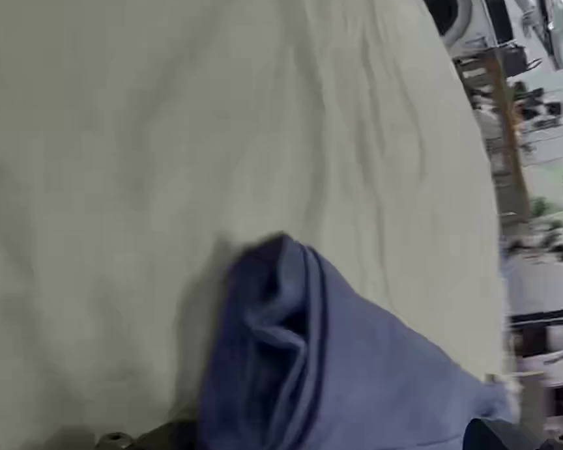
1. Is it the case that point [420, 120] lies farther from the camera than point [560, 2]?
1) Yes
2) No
2)
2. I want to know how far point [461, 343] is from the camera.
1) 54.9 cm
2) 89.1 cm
1)
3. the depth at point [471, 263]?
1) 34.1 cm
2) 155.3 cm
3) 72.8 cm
3)
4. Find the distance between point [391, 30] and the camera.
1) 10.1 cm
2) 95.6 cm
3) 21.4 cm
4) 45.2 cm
4)
